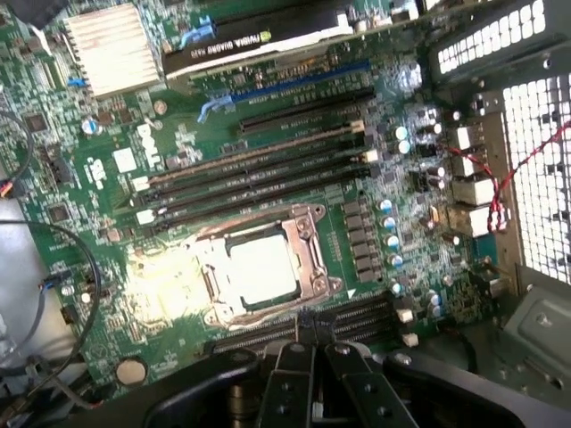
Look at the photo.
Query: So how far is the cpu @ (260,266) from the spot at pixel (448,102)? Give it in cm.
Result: Approx. 16.9 centimeters.
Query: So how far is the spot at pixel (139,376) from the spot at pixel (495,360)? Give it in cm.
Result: Approx. 24.7 centimeters.
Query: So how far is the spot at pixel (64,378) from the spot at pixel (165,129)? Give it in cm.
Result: Approx. 21.0 centimeters.
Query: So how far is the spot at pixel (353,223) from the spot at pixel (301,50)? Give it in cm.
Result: Approx. 12.1 centimeters.
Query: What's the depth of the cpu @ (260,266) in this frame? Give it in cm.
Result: Approx. 24.0 centimeters.
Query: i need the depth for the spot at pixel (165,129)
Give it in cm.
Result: Approx. 22.6 centimeters.
